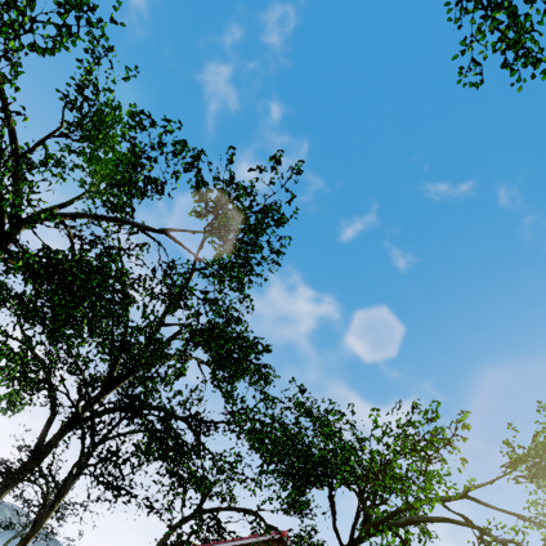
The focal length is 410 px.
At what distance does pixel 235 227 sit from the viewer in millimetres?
13982

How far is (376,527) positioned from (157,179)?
1311 cm

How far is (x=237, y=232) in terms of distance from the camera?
48.7 feet

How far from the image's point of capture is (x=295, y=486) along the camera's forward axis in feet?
45.2

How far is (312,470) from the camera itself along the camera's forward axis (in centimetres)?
1412

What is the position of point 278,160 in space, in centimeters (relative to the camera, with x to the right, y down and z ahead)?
(43, -601, 2225)

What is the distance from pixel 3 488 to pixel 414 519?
23633 millimetres

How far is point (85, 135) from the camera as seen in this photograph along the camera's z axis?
1113cm

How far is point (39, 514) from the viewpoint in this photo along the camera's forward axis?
21.4m

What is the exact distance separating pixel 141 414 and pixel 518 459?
58.6 feet

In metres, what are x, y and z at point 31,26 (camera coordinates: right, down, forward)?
(-3.87, -4.00, 7.15)

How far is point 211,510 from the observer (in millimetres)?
32705

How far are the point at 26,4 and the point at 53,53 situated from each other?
71cm

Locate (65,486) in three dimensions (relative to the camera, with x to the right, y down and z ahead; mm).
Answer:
(-10491, 10883, 21540)

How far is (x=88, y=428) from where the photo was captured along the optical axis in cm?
1768

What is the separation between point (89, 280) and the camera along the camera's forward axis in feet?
33.2

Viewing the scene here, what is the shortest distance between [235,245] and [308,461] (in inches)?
325
